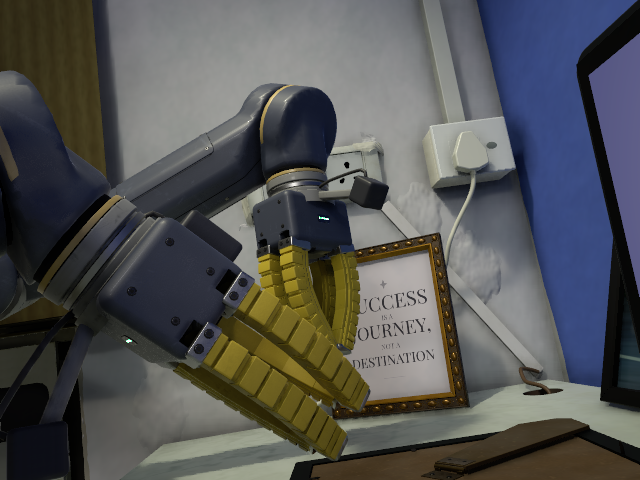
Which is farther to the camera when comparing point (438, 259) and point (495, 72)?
point (495, 72)

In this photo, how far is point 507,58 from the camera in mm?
875

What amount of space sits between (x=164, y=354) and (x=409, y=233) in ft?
2.144

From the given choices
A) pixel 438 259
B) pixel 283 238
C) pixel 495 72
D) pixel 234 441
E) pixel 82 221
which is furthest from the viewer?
pixel 495 72

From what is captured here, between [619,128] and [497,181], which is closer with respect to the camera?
[619,128]

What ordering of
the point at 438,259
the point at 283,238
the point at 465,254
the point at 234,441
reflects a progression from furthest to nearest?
the point at 465,254 > the point at 438,259 > the point at 234,441 > the point at 283,238

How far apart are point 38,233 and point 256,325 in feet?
0.357

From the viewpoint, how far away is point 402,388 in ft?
2.387

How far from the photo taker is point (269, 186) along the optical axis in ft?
1.712

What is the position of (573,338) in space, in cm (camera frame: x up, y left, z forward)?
(-14.9, -38.4, 79.3)

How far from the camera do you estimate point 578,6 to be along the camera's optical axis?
2.195 feet

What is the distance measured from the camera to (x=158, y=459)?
665mm

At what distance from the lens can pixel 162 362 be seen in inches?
11.53

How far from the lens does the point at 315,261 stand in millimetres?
545

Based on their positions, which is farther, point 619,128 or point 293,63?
point 293,63

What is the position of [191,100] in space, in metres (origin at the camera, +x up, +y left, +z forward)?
(0.239, 0.220, 0.896)

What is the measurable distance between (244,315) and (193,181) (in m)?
0.286

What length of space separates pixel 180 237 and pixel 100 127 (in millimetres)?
664

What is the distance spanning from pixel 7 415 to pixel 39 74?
560 millimetres

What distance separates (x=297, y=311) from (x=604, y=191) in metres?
0.271

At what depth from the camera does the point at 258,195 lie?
85.3 centimetres

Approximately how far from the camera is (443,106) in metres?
0.901

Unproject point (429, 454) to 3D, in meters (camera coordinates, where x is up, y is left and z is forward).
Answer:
(-0.175, -0.089, 0.427)
